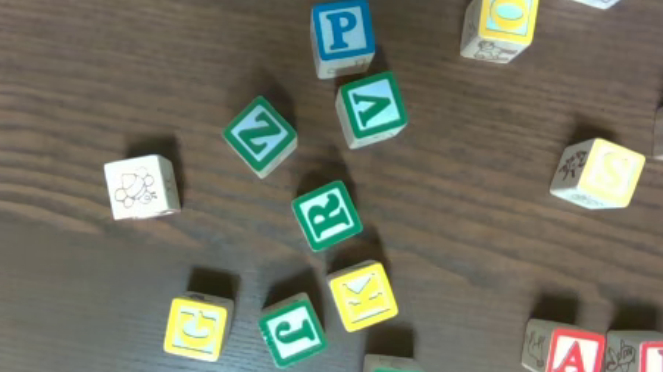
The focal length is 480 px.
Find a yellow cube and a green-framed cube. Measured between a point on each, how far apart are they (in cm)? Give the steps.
Yellow cube: pixel (359, 284), depth ≈ 25.6 cm
Green-framed cube: pixel (260, 137), depth ≈ 25.2 cm
Gap across the image ≈ 9.4 cm
Depth gap = 25.6 − 25.2 = 0.4 cm
Straight-line distance = √(gap across the image² + depth gap²) = √(9.4² + 0.4²) = 9.4 cm
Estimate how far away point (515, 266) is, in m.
0.286
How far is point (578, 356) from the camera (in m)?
0.259
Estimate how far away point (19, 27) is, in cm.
27.9
